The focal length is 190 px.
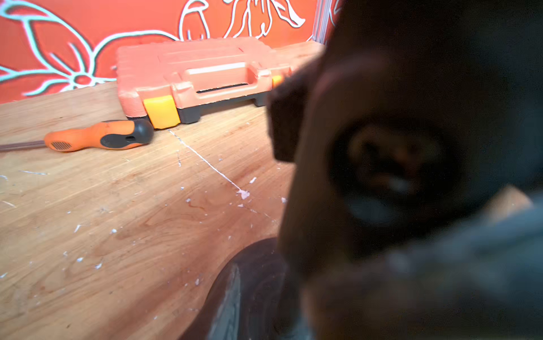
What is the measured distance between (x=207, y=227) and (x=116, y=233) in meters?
0.079

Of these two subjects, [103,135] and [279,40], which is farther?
[279,40]

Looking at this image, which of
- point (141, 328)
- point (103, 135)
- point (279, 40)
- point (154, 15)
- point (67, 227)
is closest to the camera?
point (141, 328)

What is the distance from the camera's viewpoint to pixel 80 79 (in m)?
0.359

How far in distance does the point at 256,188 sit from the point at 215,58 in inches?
9.28

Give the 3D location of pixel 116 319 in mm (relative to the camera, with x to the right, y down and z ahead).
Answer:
(-109, 100, 131)

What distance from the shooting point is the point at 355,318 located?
42mm

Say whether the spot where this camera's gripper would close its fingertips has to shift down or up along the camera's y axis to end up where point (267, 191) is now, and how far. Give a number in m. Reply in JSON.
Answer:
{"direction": "up", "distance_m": 0.022}

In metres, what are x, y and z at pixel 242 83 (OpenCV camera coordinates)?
(-0.056, -0.130, 0.327)

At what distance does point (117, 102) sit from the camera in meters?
0.316

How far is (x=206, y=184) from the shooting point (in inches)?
8.44

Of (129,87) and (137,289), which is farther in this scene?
(129,87)

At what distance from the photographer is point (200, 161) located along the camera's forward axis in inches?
9.37

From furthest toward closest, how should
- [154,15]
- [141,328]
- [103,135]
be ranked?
1. [154,15]
2. [103,135]
3. [141,328]

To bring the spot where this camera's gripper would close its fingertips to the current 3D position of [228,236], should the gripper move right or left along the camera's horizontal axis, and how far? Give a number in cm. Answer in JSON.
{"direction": "left", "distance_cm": 4.3}

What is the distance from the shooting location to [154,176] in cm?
21.7

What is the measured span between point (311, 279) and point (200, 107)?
0.274m

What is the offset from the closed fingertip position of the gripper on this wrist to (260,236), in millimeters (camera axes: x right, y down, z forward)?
(-13, 12, 83)

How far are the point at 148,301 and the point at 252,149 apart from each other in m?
0.177

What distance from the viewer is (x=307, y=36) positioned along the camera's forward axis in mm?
715

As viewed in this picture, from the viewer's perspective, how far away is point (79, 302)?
136 mm

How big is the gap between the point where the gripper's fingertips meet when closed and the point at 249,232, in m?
0.089

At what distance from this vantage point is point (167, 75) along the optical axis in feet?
0.871

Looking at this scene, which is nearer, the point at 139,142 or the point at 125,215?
the point at 125,215

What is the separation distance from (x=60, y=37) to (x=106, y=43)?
0.196 ft

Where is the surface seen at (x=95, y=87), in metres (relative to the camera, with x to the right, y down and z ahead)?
(-0.327, -0.132, 0.346)

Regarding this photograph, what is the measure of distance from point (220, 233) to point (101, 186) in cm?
14.2
